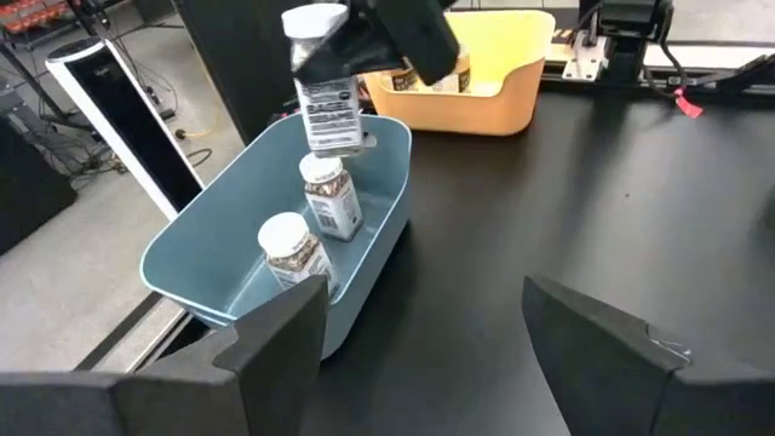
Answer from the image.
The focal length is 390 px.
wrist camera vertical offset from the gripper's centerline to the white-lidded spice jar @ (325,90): up: 1.9 inches
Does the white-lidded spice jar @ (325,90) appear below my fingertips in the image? no
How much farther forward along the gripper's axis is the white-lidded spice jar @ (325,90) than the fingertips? about 7.9 inches
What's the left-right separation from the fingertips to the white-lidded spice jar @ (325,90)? left: 2.3 inches
